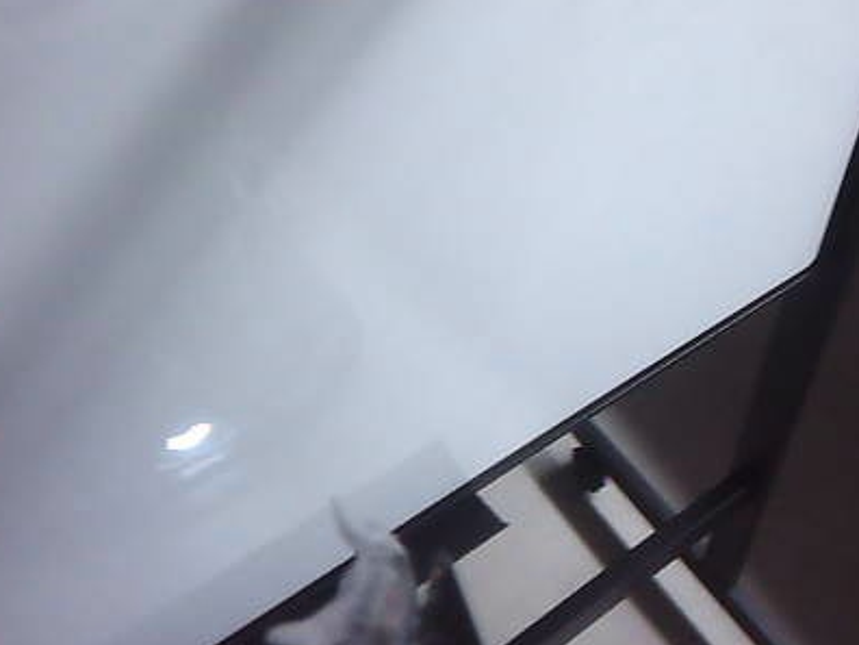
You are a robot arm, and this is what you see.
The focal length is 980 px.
- Exercise: find the lateral displacement from the fingertips to the whiteboard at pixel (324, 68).
- Left 5.8 centimetres
- How far ahead, along the approach direction, is the whiteboard from the gripper fingers?
- About 26.1 centimetres
